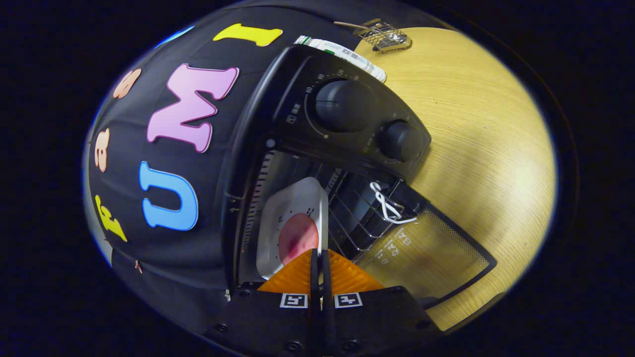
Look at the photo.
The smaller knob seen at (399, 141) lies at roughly 4.3 inches from the camera.
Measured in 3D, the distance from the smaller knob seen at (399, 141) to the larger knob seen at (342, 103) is 2.3 inches.
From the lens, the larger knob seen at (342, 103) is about 3.1 inches away.
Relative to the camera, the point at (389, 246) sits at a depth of 7.9 inches.
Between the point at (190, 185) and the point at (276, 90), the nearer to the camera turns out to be the point at (276, 90).
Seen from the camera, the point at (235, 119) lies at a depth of 18.2 inches.
